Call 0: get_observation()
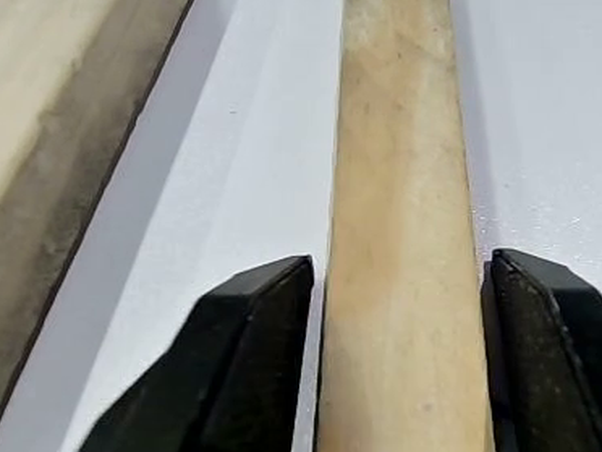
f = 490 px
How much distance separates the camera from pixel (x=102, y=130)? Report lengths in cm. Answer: 14.3
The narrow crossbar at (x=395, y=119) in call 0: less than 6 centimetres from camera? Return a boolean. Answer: False
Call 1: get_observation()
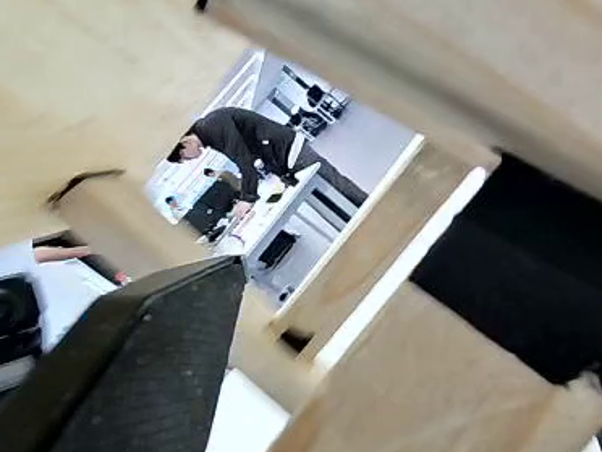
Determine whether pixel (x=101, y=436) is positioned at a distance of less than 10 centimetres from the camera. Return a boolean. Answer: True
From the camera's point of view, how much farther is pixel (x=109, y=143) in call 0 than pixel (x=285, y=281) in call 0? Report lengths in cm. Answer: 5.8
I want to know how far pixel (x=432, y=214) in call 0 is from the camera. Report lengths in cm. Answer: 9.4
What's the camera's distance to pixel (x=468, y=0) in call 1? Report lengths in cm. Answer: 5.0
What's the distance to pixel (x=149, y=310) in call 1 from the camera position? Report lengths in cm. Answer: 7.2
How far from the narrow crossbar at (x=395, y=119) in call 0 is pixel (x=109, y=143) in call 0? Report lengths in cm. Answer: 8.1
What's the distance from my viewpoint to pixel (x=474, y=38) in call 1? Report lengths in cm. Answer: 5.0
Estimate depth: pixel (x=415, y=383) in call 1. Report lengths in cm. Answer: 5.9
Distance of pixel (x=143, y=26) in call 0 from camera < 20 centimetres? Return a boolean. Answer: True
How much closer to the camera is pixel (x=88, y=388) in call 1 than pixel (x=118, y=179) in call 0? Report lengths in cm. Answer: 8.1
